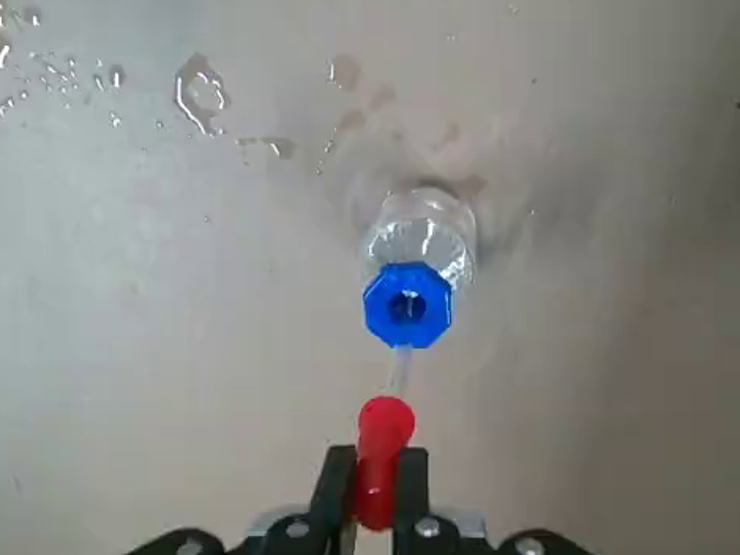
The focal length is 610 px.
Q1. How much distance separates the camera from the point at (21, 353)?
A1. Approx. 41.5 cm.

Q2. Looking at this photo, what's the depth of the blue collar at (406, 305)?
A2. Approx. 24.8 cm.

Q3. How far away from the viewer does the point at (267, 136) sit?
A3. Approx. 33.8 cm.

Q4. dist the blue collar at (406, 305) to the point at (387, 90)?
A4. Approx. 13.1 cm.

Q5. how far the point at (267, 136) from the point at (21, 353)
A5. Approx. 22.7 cm.

Q6. Quick one: depth of the point at (377, 81)?
A6. Approx. 31.8 cm.

